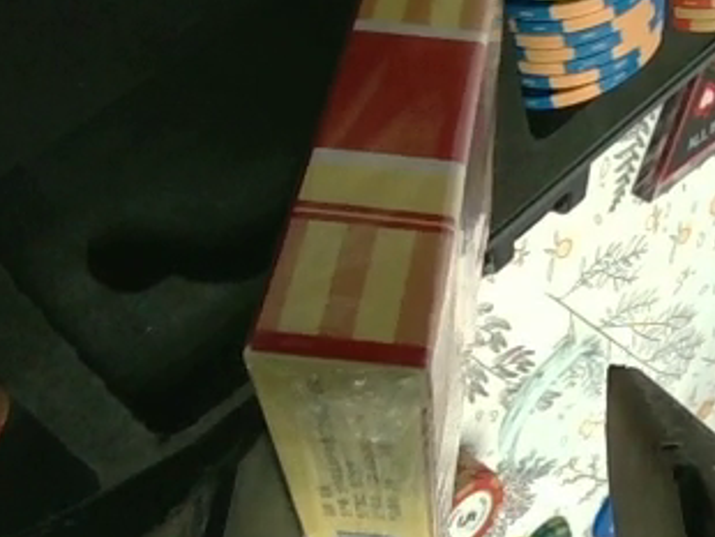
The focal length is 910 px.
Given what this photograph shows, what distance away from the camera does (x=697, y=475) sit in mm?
94

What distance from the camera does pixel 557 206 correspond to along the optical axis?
234 mm

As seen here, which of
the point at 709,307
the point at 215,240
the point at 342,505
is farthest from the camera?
the point at 709,307

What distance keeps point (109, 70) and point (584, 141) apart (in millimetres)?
123

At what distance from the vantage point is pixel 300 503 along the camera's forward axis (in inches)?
5.13

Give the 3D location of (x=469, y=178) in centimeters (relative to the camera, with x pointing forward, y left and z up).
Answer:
(12.2, -1.5, 1.2)

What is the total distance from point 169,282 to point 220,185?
2.0cm

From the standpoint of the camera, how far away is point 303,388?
0.107 m

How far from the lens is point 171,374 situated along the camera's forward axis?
18.0 centimetres

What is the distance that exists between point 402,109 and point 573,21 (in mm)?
71

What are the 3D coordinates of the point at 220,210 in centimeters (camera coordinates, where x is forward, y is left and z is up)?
(17.5, 2.5, 1.1)

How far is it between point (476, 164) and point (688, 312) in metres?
0.333

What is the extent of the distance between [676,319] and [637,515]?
0.330m

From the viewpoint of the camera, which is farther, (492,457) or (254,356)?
(492,457)

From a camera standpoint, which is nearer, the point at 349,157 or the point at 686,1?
the point at 349,157

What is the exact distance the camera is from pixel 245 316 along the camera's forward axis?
18.8cm

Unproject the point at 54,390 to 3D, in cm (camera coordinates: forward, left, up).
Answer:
(15.8, 5.0, -2.1)

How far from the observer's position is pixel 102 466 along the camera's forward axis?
172 mm

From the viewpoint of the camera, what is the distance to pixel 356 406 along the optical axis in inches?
4.25

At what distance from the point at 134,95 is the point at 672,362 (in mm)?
364

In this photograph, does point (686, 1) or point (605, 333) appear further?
point (605, 333)

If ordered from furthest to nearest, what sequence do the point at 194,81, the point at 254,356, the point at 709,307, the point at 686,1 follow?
the point at 709,307 > the point at 686,1 > the point at 194,81 > the point at 254,356

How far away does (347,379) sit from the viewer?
10.4cm
